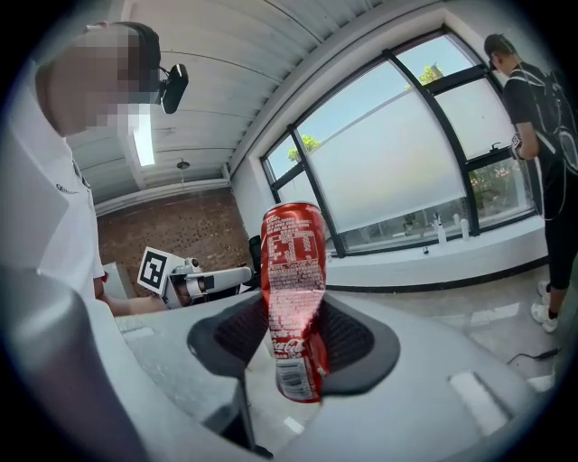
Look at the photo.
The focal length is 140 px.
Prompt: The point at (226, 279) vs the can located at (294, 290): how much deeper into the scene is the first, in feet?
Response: Close to 0.3 feet.

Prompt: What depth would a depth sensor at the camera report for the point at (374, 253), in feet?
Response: It's 5.0 feet away.

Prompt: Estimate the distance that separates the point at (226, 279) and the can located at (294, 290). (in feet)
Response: Straight line: 0.5 feet.

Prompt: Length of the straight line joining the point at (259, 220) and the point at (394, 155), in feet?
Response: About 7.7 feet.

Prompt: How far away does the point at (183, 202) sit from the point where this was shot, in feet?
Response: Close to 7.5 feet.

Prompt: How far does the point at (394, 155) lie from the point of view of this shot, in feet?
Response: It's 3.7 feet away.

